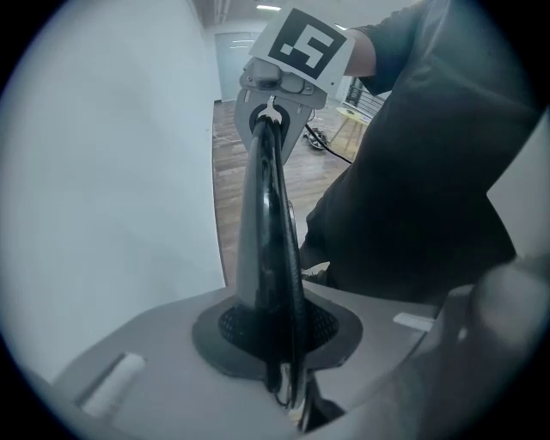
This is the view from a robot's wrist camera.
**Question:** If I drew a straight line from the surface at (314, 174) to the surface at (362, 130), how long would it be?
A. 0.980 m
B. 0.463 m
**Answer:** A.

**Question:** Would the surface at (185, 129) be farther from the viewpoint than the surface at (362, 130)?
A. No
B. Yes
**Answer:** A.

**Question:** How far back from the lens is the surface at (314, 174)?
A. 1.538 m
B. 3.283 m
**Answer:** A.

**Question:** Tell me how far it is between the surface at (202, 158) and the surface at (185, 129).
A. 0.769 m
B. 0.382 m
**Answer:** B.

**Question:** What is the distance between the camera and the surface at (202, 158)?
A. 4.918 m
B. 2.286 m
C. 0.494 m
D. 1.062 m
**Answer:** D.

**Question:** I want to know how far the surface at (230, 149) is from the camera.
A. 1.713 m
B. 1.122 m
C. 2.616 m
**Answer:** A.

**Question:** The surface at (159, 284): more than 0.5 m from the lens or not?
A. Yes
B. No
**Answer:** B.

**Question:** From this vantage point, how far off is the surface at (185, 226)?
A. 0.531 m
B. 0.838 m
C. 0.337 m
**Answer:** A.

